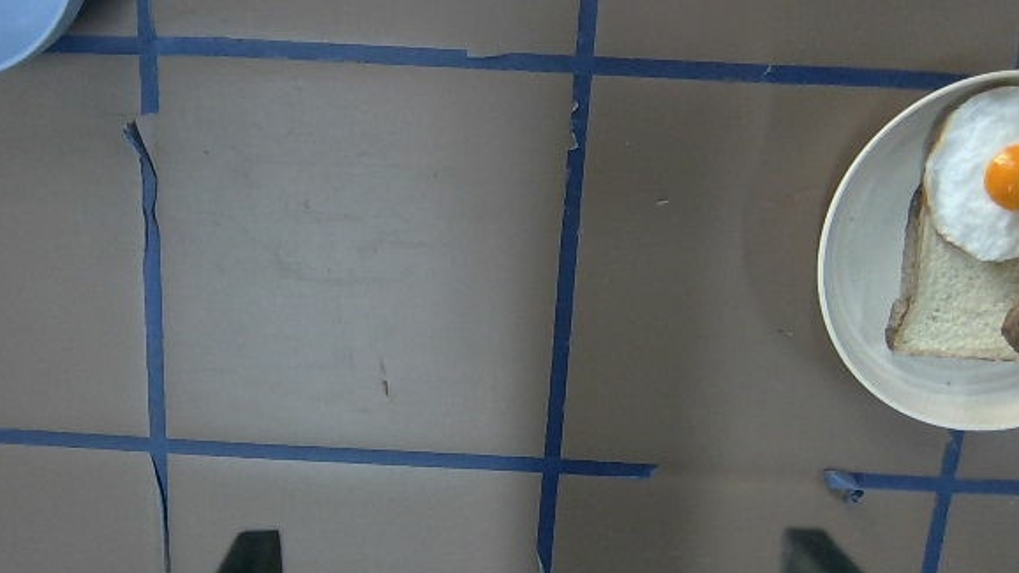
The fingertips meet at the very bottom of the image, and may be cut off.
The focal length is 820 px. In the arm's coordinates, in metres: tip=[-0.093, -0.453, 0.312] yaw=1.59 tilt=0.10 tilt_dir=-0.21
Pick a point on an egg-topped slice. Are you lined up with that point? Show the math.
Egg-topped slice: pixel (972, 175)
Spot straight below the gripper: (495, 244)
Offset right in the picture ≈ 0.252 m
Offset up in the picture ≈ 0.043 m
Picture right, in the arm's axes = (cos(yaw), sin(yaw)) = (cos(1.59), sin(1.59)) = (-0.019, 1.000)
Picture up, in the arm's axes = (-sin(yaw), cos(yaw)) = (-1.000, -0.019)
Move = offset right × picture right + offset up × picture up = 0.252 × (-0.019, 1.000) + 0.043 × (-1.000, -0.019) = (-0.048, 0.251) m
Goal = tip + move = (-0.093, -0.453) + (-0.048, 0.251) = (-0.141, -0.202) m
Length of the move = √((-0.048)² + 0.251²) = 0.256 m
Lined up (within 0.02 m)? 0.256 ≥ 0.02, so no
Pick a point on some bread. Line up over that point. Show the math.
Bread: pixel (956, 298)
Spot straight below the gripper: (495, 244)
Offset right in the picture ≈ 0.258 m
Offset up in the picture ≈ -0.028 m
Picture right, in the arm's axes = (cos(yaw), sin(yaw)) = (cos(1.59), sin(1.59)) = (-0.019, 1.000)
Picture up, in the arm's axes = (-sin(yaw), cos(yaw)) = (-1.000, -0.019)
Move = offset right × picture right + offset up × picture up = 0.258 × (-0.019, 1.000) + (-0.028) × (-1.000, -0.019) = (0.023, 0.259) m
Goal = tip + move = (-0.093, -0.453) + (0.023, 0.259) = (-0.070, -0.194) m
Length of the move = √(0.023² + 0.259²) = 0.260 m
Lined up already (within 0.02 m)? 0.260 ≥ 0.02, so no
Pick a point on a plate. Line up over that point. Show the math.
Plate: pixel (947, 394)
Spot straight below the gripper: (495, 244)
Offset right in the picture ≈ 0.265 m
Offset up in the picture ≈ -0.088 m
Picture right, in the arm's axes = (cos(yaw), sin(yaw)) = (cos(1.59), sin(1.59)) = (-0.019, 1.000)
Picture up, in the arm's axes = (-sin(yaw), cos(yaw)) = (-1.000, -0.019)
Move = offset right × picture right + offset up × picture up = 0.265 × (-0.019, 1.000) + (-0.088) × (-1.000, -0.019) = (0.083, 0.267) m
Goal = tip + move = (-0.093, -0.453) + (0.083, 0.267) = (-0.010, -0.186) m
Length of the move = √(0.083² + 0.267²) = 0.280 m
Lined up already (within 0.02 m)? 0.280 ≥ 0.02, so no
